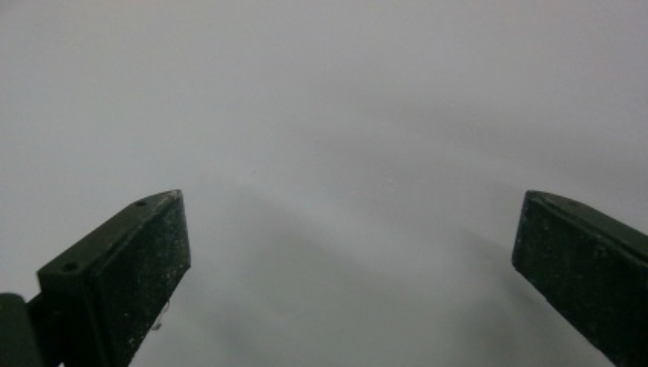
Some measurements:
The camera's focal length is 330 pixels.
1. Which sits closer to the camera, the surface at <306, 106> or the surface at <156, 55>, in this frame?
the surface at <306, 106>
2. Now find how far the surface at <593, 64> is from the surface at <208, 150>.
approx. 157 millimetres
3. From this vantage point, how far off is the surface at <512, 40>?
approx. 141 millimetres
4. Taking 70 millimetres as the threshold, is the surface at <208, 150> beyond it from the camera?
yes
